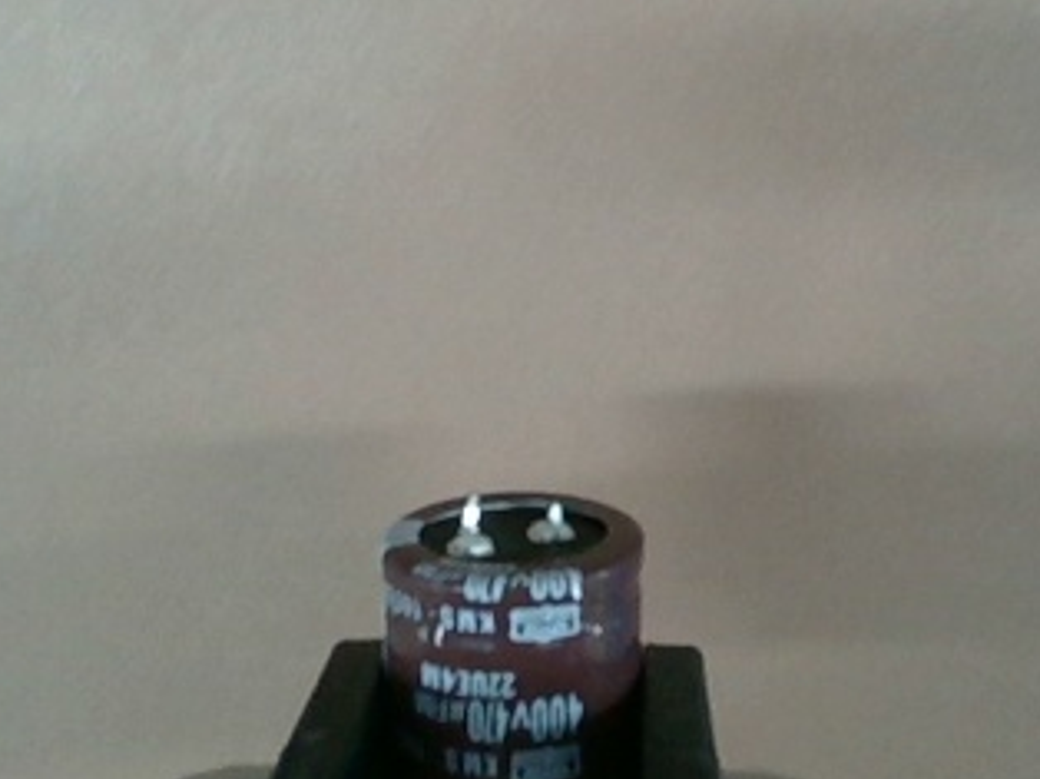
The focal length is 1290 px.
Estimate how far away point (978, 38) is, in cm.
21.5
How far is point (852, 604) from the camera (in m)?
0.231
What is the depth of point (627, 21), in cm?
21.8
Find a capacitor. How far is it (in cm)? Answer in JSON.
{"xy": [515, 707], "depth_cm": 13.2}
